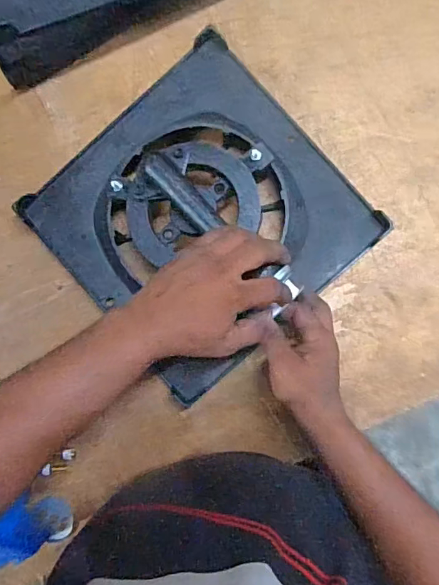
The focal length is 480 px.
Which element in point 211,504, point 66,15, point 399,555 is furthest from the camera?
point 66,15

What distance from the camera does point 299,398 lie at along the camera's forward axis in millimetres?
431

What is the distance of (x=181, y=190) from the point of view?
45.4 cm

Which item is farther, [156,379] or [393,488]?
[156,379]

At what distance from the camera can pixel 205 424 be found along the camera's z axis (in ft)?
1.785

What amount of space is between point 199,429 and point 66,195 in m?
0.308

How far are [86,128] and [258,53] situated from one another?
21.9cm

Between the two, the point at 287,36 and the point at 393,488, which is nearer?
the point at 393,488

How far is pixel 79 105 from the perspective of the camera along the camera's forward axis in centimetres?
58.3

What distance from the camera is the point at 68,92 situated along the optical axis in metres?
0.582

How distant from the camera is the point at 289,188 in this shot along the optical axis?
532mm

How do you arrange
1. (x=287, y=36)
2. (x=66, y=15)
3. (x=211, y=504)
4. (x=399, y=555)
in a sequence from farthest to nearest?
1. (x=287, y=36)
2. (x=66, y=15)
3. (x=211, y=504)
4. (x=399, y=555)

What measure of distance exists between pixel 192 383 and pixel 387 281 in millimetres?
247

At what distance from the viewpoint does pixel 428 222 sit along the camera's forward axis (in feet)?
1.768

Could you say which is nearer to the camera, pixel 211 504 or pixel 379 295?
pixel 211 504

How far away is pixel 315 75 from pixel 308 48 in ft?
0.103

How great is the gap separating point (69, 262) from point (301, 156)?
0.286 metres

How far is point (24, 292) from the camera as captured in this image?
0.571 meters

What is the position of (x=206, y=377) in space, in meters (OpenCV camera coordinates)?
(-0.015, 0.095, 0.526)

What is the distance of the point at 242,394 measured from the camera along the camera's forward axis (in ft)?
1.782

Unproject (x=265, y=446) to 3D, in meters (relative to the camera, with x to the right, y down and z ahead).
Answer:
(0.052, 0.176, 0.531)

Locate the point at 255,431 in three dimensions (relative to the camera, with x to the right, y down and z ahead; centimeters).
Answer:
(4.1, 16.0, 53.7)

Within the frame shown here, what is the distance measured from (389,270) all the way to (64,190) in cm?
37.9
